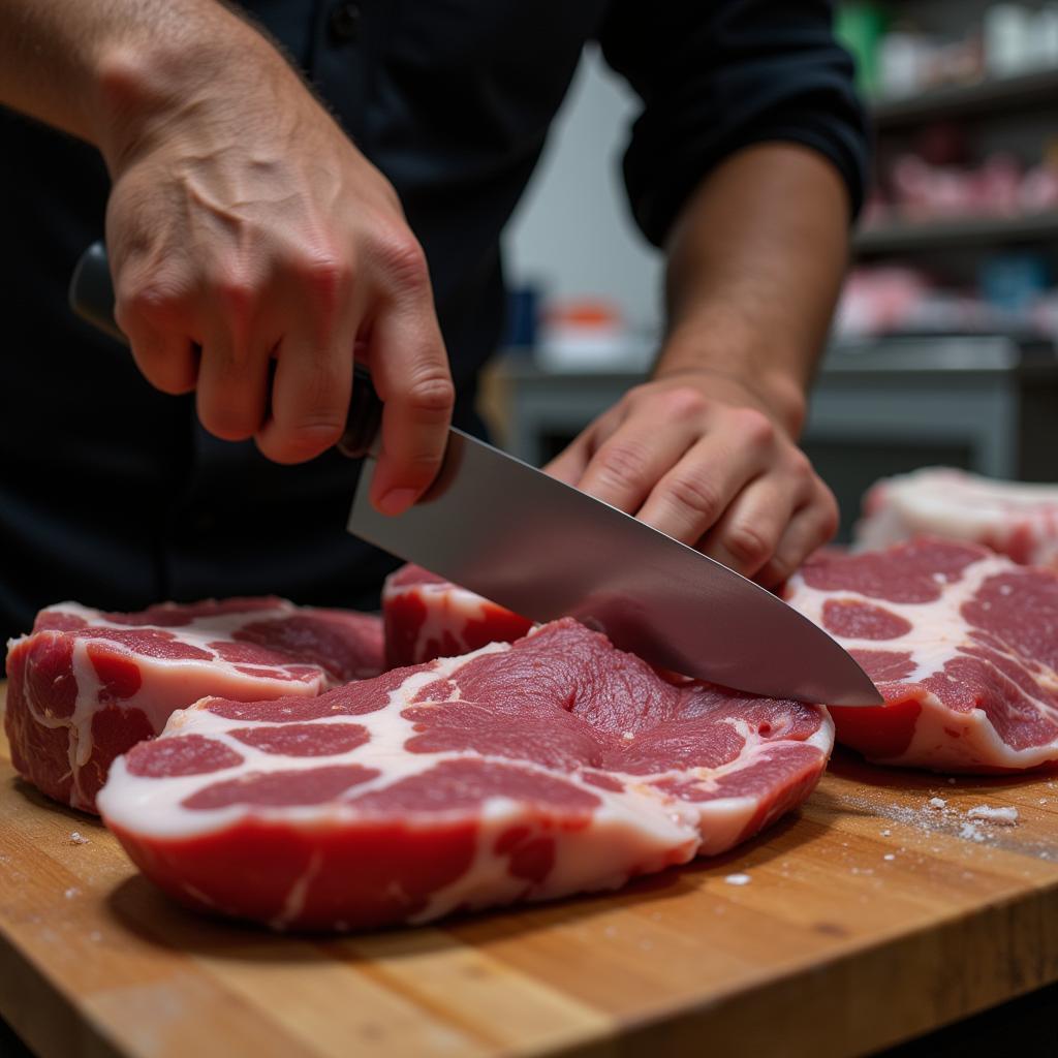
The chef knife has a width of 46 mm.
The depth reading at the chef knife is 732 mm.
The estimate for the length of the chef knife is 320 mm.
